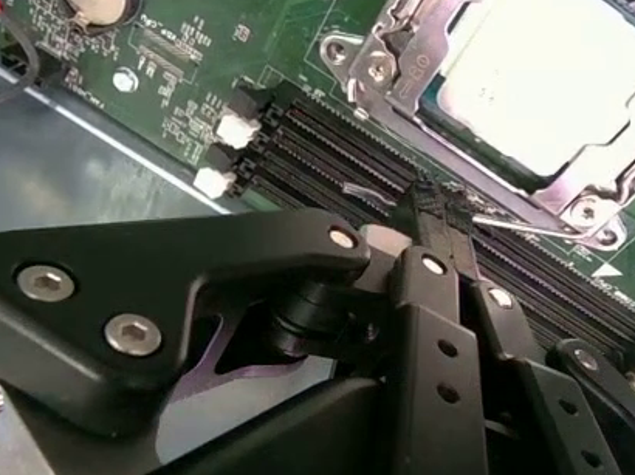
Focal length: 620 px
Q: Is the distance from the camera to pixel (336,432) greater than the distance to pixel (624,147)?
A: No.
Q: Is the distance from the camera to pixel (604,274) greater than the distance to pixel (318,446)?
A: Yes.
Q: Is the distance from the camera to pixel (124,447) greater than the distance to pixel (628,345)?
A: No.
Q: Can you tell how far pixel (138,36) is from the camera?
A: By my estimate, pixel (138,36) is 189 mm from the camera.
